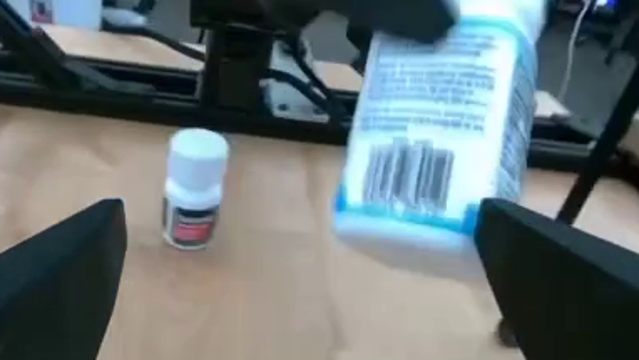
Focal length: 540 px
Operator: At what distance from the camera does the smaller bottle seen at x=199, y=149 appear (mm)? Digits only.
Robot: 301
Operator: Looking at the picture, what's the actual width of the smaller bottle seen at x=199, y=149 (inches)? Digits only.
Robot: 1.2
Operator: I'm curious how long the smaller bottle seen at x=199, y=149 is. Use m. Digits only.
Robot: 0.072
